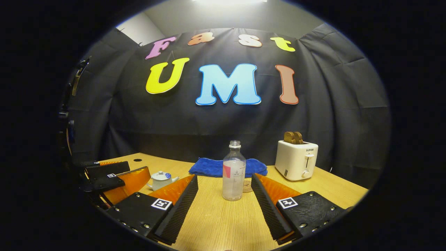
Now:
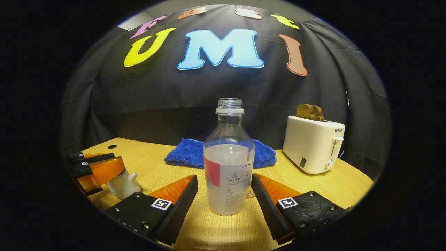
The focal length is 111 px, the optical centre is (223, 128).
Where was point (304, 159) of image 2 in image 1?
[286, 170]
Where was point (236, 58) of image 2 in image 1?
[239, 96]
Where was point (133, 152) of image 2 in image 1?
[159, 165]
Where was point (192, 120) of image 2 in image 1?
[208, 144]
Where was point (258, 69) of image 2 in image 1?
[256, 104]
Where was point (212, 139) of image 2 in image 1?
[227, 159]
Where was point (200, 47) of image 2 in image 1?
[212, 84]
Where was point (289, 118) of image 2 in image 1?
[278, 142]
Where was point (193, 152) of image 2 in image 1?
[209, 167]
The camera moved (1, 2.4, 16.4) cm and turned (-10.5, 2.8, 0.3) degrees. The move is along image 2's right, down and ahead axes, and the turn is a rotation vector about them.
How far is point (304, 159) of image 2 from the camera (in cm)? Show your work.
Same point in image 1: (286, 170)
Lens distortion: too large to triangulate
Depth by eye: about 24.0 cm
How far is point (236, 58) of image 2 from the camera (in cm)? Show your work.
Same point in image 1: (239, 96)
Lens distortion: too large to triangulate
Depth by eye: about 36.4 cm
